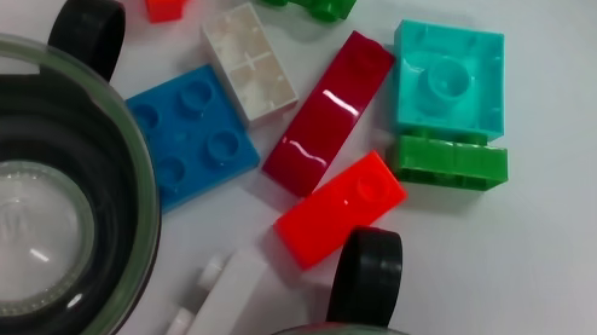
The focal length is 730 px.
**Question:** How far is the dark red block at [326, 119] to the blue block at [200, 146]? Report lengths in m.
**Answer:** 0.04 m

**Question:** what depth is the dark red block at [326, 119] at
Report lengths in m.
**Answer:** 0.20 m

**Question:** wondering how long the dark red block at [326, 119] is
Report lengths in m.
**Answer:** 0.05 m

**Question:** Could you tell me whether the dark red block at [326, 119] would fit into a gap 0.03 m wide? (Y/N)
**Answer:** Y

